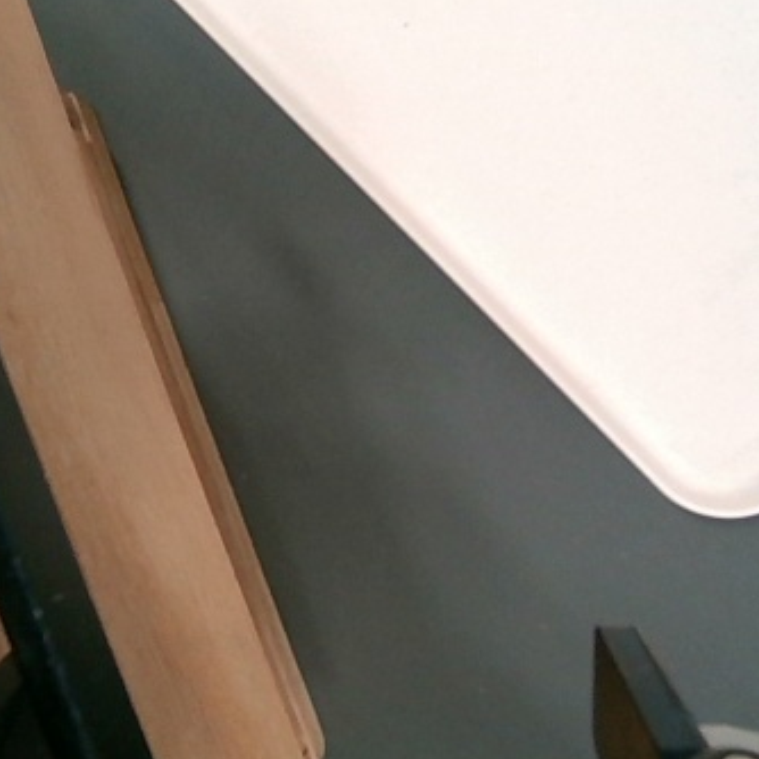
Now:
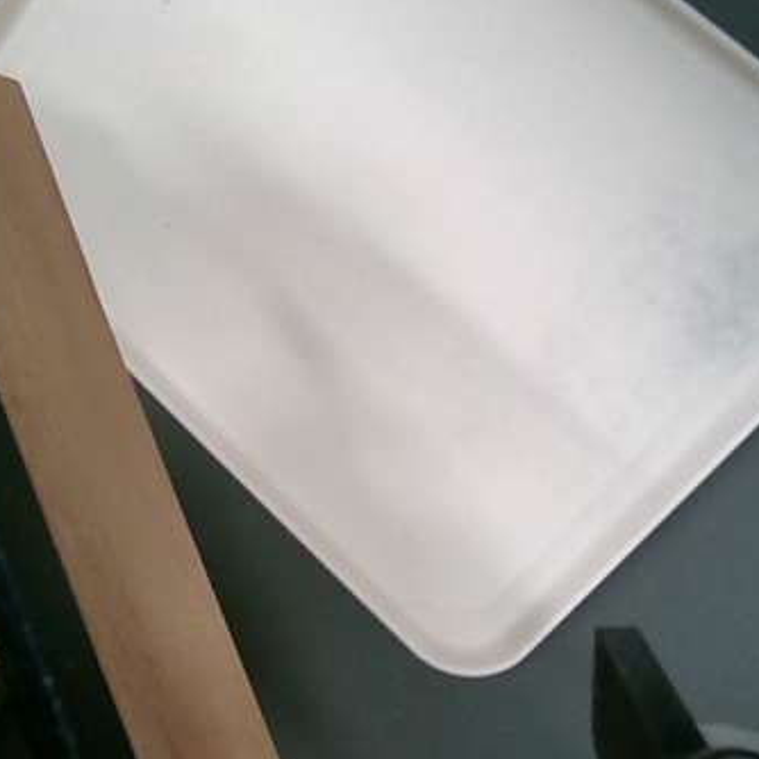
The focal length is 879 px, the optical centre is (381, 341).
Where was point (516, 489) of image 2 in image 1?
out of view
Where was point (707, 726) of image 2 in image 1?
out of view
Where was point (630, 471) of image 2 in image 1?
out of view
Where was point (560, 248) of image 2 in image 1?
out of view
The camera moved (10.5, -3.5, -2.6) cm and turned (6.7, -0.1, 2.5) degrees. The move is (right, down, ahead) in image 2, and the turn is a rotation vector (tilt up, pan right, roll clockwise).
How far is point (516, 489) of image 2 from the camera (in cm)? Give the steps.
Same point in image 1: out of view, so can't triangulate
Depth by eye ≈ 37.0 cm
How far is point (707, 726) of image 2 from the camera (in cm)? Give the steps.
Same point in image 1: out of view, so can't triangulate
Depth by eye ≈ 35.8 cm
